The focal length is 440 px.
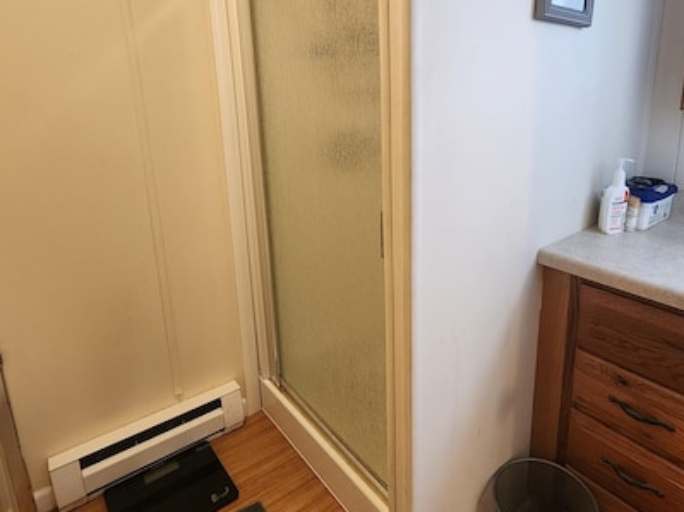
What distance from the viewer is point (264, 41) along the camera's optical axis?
1402 millimetres

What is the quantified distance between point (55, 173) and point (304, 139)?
0.72m

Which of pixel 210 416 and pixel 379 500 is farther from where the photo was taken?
pixel 210 416

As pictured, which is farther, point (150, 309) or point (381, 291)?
point (150, 309)

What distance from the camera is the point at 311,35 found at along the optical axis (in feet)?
3.85

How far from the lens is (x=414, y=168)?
0.78 metres

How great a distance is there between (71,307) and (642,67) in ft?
6.20

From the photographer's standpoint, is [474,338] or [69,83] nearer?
[474,338]

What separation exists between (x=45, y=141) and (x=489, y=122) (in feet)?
3.97

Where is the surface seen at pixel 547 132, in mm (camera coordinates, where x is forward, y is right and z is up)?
(1001, 494, 298)

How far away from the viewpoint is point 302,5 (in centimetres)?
117

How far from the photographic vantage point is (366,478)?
1.44 metres

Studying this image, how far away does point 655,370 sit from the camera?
3.16 ft

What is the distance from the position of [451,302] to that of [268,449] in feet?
3.81

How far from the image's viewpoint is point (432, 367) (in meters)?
0.96

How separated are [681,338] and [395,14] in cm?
86

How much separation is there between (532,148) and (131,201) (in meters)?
1.22

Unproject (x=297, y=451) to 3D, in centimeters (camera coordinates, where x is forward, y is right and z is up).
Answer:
(177, -16, -71)

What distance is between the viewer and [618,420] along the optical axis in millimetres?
1071

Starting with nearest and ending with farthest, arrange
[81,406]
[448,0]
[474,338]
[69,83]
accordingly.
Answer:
[448,0] < [474,338] < [69,83] < [81,406]

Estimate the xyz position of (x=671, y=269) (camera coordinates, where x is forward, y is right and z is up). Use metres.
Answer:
(0.95, 0.74, -0.03)

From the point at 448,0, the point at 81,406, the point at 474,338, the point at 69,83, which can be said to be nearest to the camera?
the point at 448,0

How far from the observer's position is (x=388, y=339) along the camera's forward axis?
3.14ft
